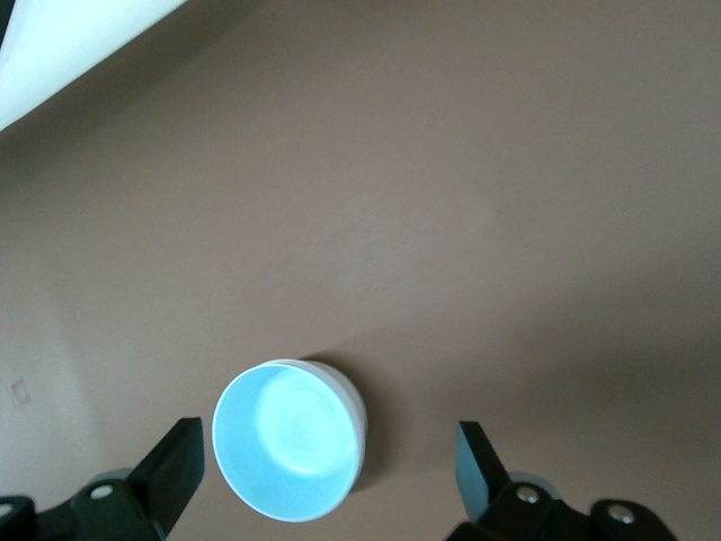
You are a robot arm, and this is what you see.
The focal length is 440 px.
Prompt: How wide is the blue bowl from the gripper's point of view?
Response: 11.7 cm

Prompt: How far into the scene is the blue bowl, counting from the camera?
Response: 36.7 cm

